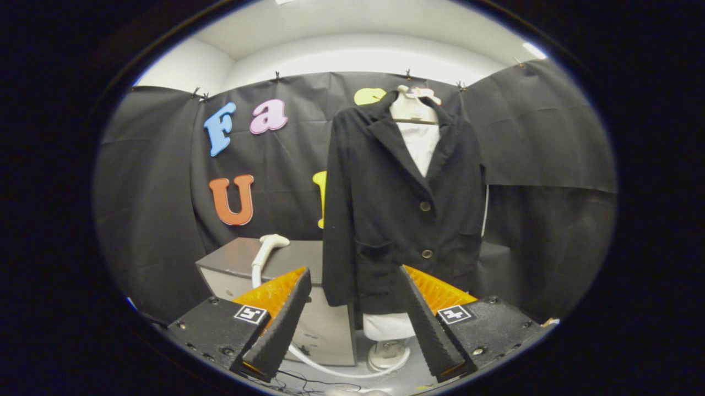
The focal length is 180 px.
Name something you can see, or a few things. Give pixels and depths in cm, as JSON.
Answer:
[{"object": "white mannequin", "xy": [419, 144], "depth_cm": 39.6}]

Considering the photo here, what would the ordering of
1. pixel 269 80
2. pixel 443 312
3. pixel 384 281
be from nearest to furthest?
1. pixel 443 312
2. pixel 384 281
3. pixel 269 80

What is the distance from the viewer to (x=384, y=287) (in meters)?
0.358

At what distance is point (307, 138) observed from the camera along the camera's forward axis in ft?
2.642

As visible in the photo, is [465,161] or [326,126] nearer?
[465,161]

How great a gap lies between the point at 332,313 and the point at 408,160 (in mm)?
506

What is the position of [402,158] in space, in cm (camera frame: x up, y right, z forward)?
(9.9, 9.4, 35.6)

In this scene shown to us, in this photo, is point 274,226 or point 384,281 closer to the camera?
point 384,281

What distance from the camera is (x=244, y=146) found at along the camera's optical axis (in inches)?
30.45

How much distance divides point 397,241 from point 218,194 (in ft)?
3.208

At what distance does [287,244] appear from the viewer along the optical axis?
610mm

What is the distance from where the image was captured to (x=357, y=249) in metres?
0.363

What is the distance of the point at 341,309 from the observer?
1.332 feet

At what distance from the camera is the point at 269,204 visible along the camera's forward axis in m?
0.818

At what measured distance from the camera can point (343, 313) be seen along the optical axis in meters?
0.407

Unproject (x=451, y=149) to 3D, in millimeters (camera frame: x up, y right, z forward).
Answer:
(143, 232, 376)

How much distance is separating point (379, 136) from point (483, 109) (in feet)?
2.952

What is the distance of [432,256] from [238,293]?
0.562m
